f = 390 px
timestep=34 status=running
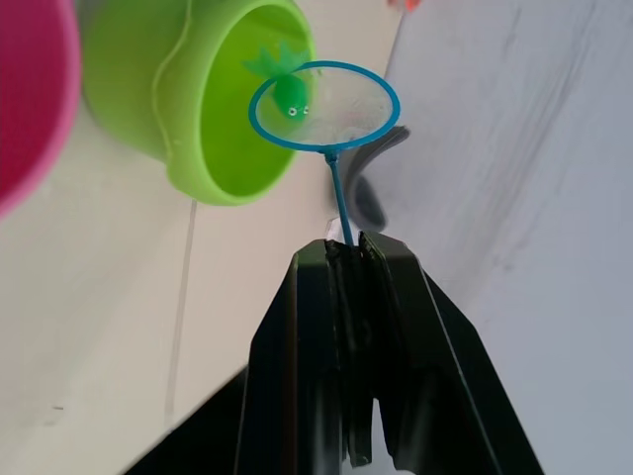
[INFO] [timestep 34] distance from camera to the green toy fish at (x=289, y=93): 18.4 cm
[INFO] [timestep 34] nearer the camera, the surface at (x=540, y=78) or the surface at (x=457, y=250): the surface at (x=540, y=78)
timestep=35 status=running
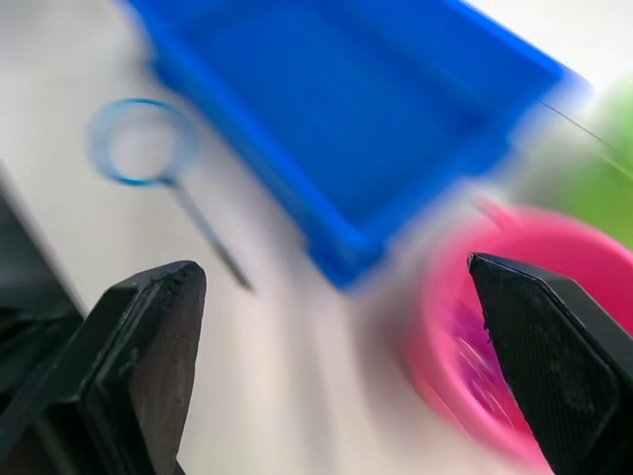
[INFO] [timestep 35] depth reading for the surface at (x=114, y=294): 7.0 cm
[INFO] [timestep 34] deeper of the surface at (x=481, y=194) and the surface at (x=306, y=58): the surface at (x=481, y=194)
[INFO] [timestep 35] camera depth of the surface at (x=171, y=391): 7.1 cm
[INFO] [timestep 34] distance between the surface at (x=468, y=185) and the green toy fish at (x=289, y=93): 49.7 cm
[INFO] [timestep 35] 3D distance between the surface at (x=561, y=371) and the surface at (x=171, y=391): 6.9 cm
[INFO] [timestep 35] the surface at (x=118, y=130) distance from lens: 28.8 cm
